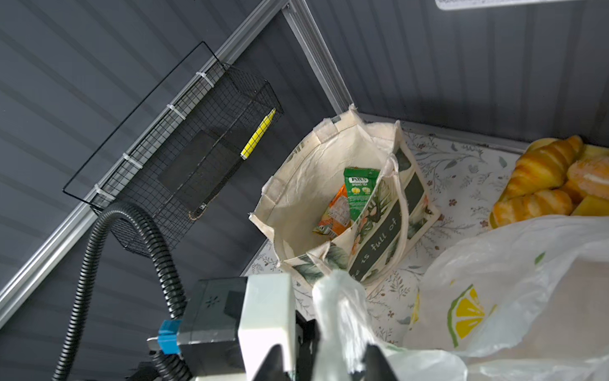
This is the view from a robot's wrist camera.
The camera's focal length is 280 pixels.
1. What depth does the camera see pixel (312, 87) at?
Estimated at 82.4 centimeters.
2. How far does the camera sit from the orange packet at (337, 215)?
It's about 59.7 centimeters away.
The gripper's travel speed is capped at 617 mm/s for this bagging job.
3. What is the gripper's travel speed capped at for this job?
The gripper's travel speed is capped at 617 mm/s.
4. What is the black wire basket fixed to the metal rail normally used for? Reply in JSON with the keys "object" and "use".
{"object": "wire basket", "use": "holding or storing items"}
5. Next: pixel (217, 293) or pixel (108, 65), which is closer to the camera?
Closer: pixel (217, 293)
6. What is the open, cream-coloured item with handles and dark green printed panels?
A tote bag
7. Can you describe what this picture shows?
A robot's gripper is near a white plastic bag with a lemon-slice print, with an open tote bag holding snack packets, some bread-like items and a black wire basket nearby, in front of grey panelled walls.
